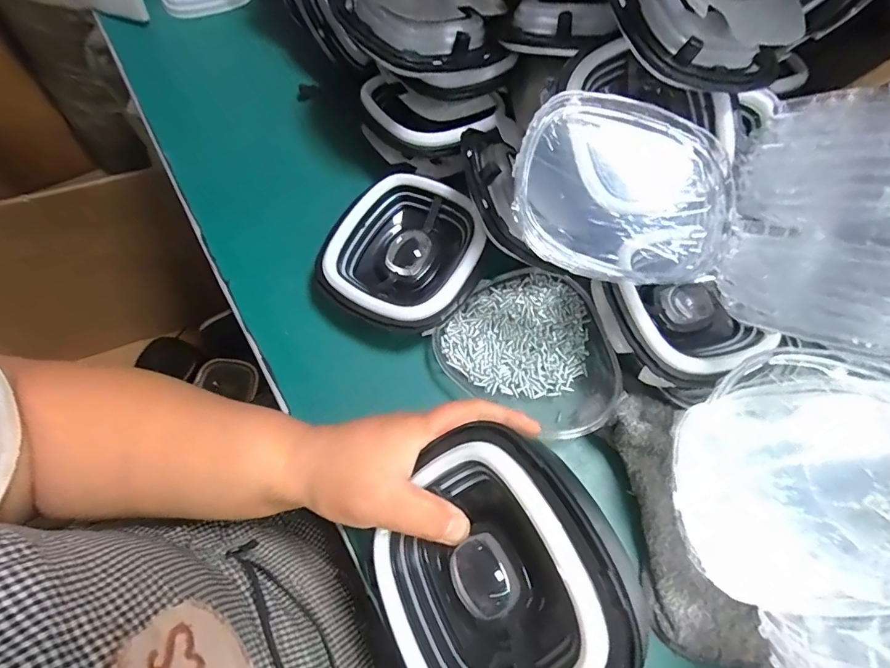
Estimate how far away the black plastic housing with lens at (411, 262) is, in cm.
38.1
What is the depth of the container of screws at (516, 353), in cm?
37.1
